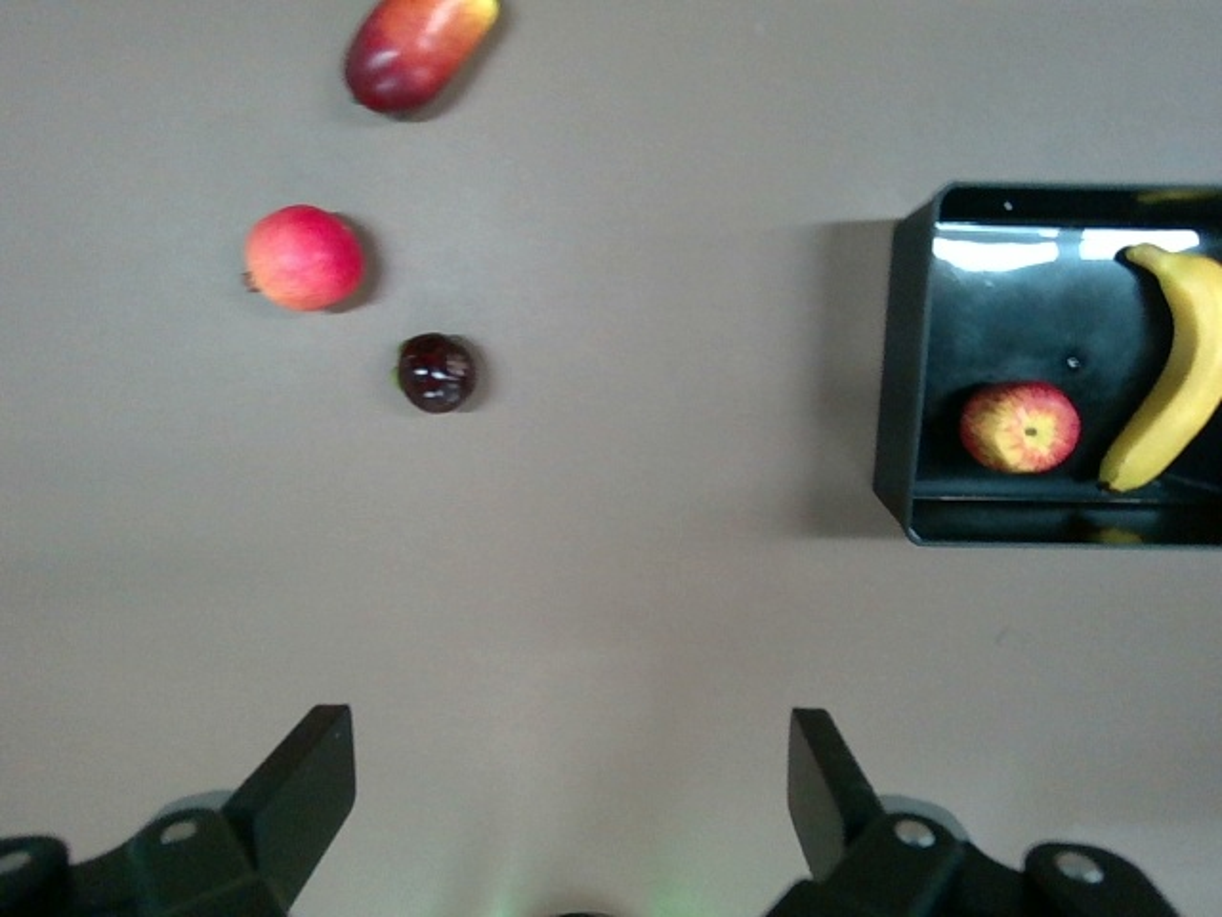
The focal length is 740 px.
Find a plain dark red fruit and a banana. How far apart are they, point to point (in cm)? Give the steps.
Plain dark red fruit: at (434, 362), depth ≈ 54.9 cm
Banana: at (1180, 402), depth ≈ 54.8 cm
Difference in the image plane ≈ 55.8 cm
Depth difference = 54.9 - 54.8 = 0.1 cm
Total distance = √(difference in the image plane² + depth difference²) = √(55.8² + 0.1²) = 55.8 cm
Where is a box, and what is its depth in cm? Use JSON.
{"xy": [1016, 287], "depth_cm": 57.4}
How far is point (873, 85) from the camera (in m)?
0.550
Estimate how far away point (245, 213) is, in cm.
57.6
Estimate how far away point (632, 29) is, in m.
0.545
